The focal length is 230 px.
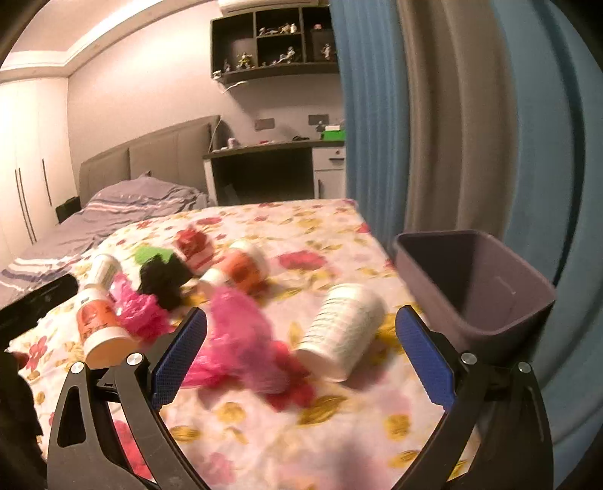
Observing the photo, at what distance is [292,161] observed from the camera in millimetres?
1537

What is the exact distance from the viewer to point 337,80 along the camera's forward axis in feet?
5.29

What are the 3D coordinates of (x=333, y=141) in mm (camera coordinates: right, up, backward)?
(212, 659, -1345)

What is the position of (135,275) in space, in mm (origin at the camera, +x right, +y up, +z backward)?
(-329, -57, -381)

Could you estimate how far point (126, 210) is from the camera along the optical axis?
53.24 inches

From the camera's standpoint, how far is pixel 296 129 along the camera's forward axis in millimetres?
1826

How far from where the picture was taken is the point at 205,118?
1668 millimetres

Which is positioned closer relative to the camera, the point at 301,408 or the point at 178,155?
the point at 301,408

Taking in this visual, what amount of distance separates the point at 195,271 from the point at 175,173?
1681 millimetres

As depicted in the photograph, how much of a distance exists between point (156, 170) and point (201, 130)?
0.53 meters

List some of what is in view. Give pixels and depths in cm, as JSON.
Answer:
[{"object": "crumpled pink bag", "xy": [241, 336], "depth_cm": 15.5}, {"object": "purple bin", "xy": [478, 286], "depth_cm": 37.3}, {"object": "white checked cup", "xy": [342, 328], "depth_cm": 18.6}]

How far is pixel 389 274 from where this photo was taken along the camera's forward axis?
1.116 feet

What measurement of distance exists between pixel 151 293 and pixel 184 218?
46.0 cm

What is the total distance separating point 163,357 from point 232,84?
2.15 m

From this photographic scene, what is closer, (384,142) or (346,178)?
(384,142)

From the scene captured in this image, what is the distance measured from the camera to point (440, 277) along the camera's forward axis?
395 mm

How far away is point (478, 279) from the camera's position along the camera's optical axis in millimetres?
375

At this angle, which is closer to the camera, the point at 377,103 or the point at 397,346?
the point at 397,346
